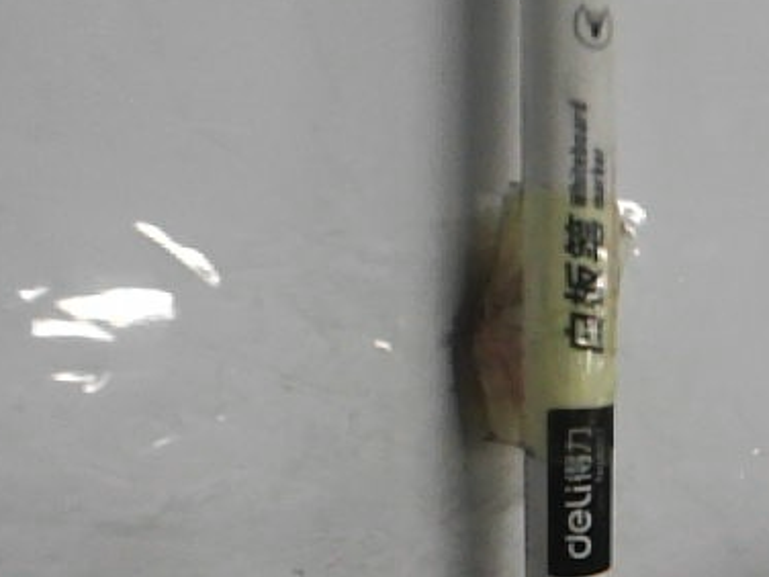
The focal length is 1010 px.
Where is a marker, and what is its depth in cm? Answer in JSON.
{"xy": [569, 121], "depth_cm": 14.5}
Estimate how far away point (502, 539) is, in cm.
17.9
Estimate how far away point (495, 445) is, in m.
0.176
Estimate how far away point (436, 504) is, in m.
0.170
